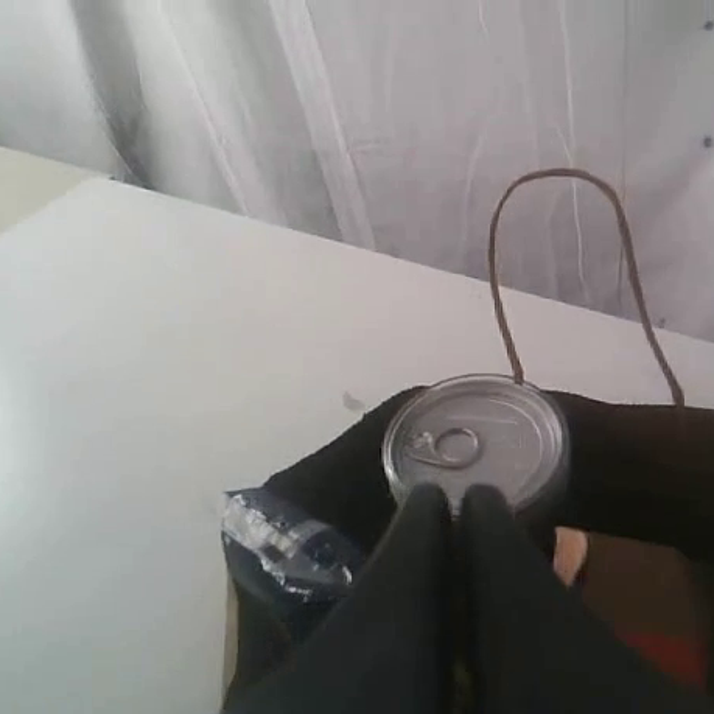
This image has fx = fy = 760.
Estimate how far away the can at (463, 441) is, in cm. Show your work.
True size: about 7.6 cm
Endpoints: (383, 439), (570, 444)
Size in the image = sqrt((570 - 383)^2 + (444 - 439)^2) = 187 px
Distance from the camera = focal length * true size / size in the image = 760 * 7.6 / 187 = 30.9 cm
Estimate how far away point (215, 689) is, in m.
0.54
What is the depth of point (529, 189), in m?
0.87
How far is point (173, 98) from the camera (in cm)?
118.9
